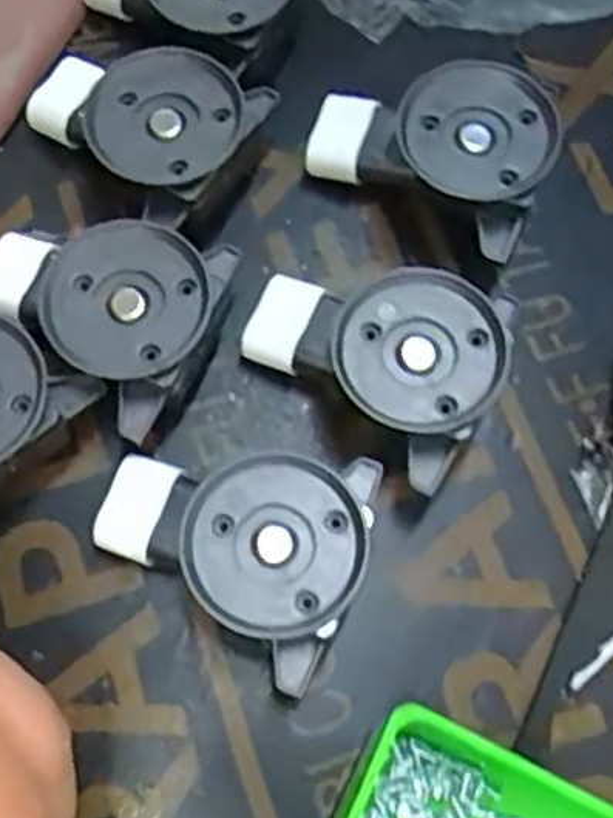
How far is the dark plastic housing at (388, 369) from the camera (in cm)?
23.6
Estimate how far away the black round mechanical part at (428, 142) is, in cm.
25.6
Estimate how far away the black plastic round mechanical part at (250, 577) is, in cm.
22.2
